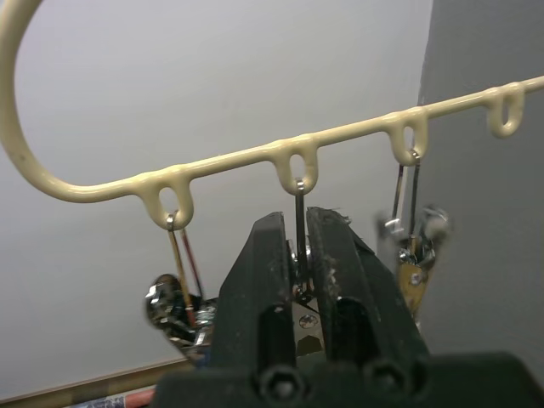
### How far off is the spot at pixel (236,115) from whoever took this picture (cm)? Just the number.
75.9

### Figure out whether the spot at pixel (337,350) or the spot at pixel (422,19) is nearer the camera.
spot at pixel (337,350)

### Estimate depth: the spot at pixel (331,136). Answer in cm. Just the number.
11.9

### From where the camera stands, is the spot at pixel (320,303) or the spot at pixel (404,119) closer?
spot at pixel (320,303)

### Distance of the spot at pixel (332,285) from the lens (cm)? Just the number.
6.8

